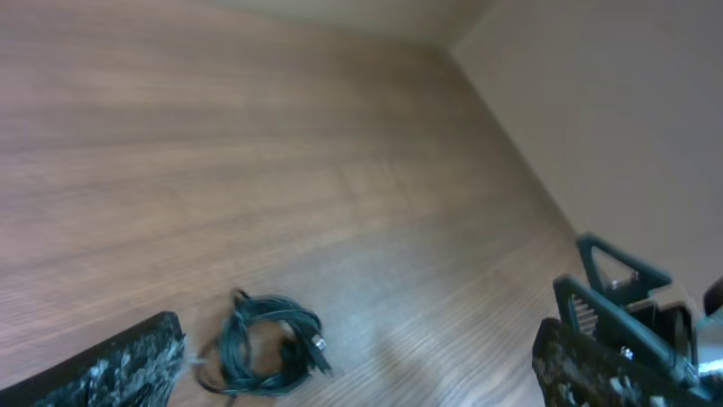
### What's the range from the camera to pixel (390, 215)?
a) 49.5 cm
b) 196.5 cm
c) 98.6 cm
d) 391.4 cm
a

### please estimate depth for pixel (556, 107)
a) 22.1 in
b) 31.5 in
b

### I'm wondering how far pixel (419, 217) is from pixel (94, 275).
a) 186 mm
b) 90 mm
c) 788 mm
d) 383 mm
d

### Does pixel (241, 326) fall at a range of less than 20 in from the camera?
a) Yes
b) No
a

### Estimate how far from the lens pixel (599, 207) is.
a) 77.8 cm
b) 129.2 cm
a

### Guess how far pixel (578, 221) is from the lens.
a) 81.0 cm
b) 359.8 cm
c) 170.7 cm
a

